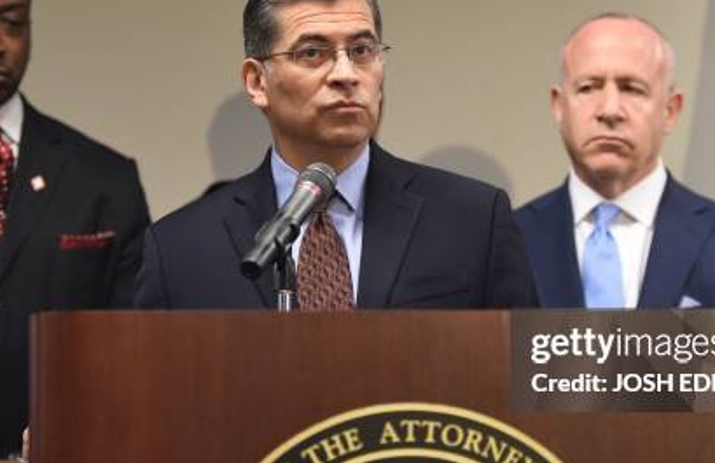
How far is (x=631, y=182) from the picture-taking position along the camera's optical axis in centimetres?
788

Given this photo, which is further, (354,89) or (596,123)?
(596,123)

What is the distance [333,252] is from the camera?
5377mm

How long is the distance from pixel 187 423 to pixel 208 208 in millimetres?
1577

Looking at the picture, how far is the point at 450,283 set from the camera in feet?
17.8

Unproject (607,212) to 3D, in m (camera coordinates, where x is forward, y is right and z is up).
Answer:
(7.89, 0.58, 0.04)

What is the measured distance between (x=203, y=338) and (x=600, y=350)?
0.47 metres

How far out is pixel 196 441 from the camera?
4022 mm

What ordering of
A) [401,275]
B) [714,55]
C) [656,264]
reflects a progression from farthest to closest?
1. [714,55]
2. [656,264]
3. [401,275]

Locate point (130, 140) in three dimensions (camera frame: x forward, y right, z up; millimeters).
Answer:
(10365, -694, 278)

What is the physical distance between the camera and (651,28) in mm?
8121

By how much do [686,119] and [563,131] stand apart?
2333 mm

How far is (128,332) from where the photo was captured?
4.05 meters

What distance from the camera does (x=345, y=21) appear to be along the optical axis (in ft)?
18.4

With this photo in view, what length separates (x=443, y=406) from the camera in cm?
398

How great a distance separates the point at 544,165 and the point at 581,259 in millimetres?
2478

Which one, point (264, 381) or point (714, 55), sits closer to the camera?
point (264, 381)

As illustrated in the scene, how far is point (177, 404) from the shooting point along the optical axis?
13.2ft

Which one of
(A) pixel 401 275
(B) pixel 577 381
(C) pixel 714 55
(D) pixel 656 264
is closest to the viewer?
(B) pixel 577 381

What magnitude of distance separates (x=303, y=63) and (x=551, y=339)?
1.70 m

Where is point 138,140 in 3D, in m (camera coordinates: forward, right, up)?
(10.36, -0.67, 0.28)

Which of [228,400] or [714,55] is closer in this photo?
[228,400]

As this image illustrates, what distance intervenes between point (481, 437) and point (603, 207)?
394cm
